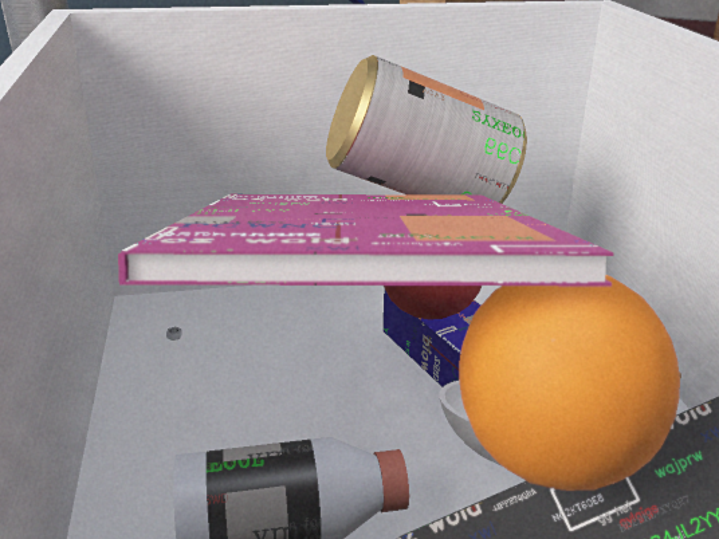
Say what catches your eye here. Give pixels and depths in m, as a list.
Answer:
- bottle [281,495]: 0.361 m
- book [361,244]: 0.243 m
- can [424,136]: 0.440 m

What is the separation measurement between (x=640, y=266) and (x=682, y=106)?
0.12m

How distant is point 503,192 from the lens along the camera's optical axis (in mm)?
462

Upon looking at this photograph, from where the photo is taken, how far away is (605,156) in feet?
1.84

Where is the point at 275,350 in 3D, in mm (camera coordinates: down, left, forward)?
(57, 59, 534)

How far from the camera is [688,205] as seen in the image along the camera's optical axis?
1.527ft

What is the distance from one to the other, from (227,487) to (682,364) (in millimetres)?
303

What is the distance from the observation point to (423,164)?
0.45 m

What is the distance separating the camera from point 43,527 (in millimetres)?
349

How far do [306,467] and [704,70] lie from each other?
32.0cm

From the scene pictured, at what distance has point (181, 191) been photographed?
56.0 centimetres

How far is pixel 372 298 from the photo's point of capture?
0.60 meters

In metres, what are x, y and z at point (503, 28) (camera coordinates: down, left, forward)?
(-0.176, -0.106, 0.543)

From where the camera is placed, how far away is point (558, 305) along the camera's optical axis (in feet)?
0.80

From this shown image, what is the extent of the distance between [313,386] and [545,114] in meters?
0.28
